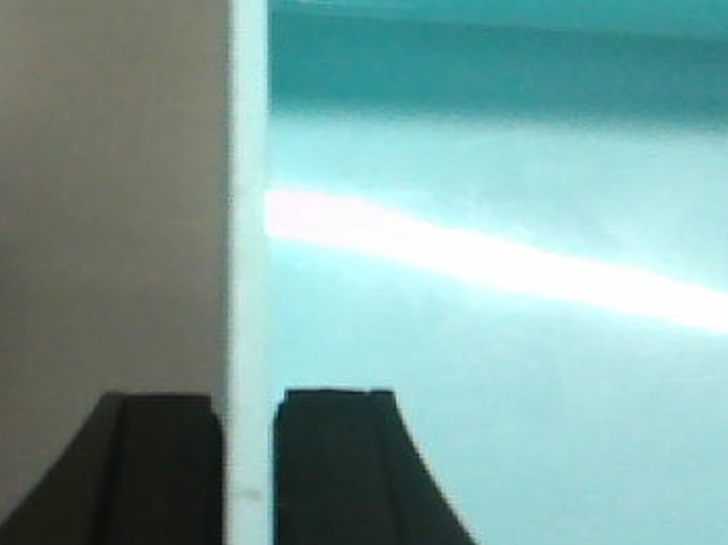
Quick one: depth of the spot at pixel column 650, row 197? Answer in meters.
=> Depth: 0.235 meters.
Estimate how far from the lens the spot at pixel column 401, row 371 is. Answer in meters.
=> That's 0.217 meters.
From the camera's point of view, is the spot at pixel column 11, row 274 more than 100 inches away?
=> no
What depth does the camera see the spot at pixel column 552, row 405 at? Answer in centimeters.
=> It's 23.0 centimeters away.
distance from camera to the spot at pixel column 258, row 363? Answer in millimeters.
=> The depth is 106 millimeters.
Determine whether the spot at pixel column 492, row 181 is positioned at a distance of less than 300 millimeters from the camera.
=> yes
